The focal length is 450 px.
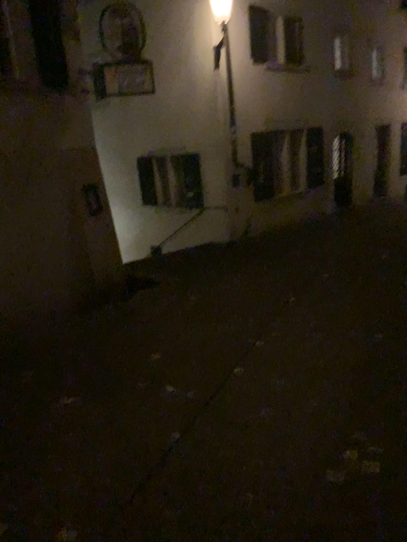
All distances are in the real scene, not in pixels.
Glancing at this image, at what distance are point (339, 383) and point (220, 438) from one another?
1.18 meters

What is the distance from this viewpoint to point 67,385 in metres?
3.71

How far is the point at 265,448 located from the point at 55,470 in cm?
122

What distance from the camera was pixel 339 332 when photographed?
4707 mm

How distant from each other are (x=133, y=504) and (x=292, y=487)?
815 millimetres

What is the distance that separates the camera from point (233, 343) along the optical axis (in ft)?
15.3

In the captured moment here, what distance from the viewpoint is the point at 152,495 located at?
7.70 ft

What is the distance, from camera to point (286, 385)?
141 inches

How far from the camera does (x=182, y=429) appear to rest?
3.00 metres

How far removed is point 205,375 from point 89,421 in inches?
44.7

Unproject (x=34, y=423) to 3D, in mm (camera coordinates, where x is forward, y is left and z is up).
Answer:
(3109, 1160, -1091)

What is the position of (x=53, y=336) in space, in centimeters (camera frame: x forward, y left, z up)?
(488, 161, -77)

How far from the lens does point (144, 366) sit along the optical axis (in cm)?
410

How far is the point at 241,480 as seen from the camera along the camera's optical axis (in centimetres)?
241

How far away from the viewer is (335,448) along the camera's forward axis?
2639 mm

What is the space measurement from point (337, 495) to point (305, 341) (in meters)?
2.40

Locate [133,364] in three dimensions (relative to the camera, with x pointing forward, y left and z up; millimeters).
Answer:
(4145, 633, -910)
